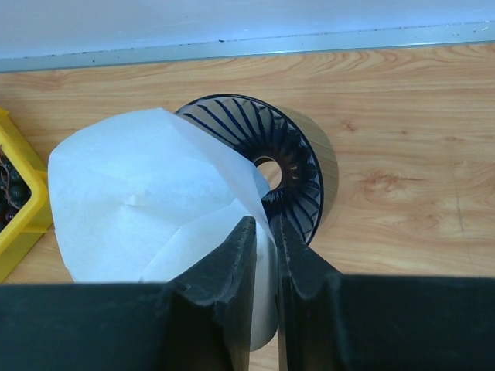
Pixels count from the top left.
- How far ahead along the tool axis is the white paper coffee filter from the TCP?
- 1.0 cm.
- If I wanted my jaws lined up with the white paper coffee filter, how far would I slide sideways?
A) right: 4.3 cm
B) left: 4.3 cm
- B)
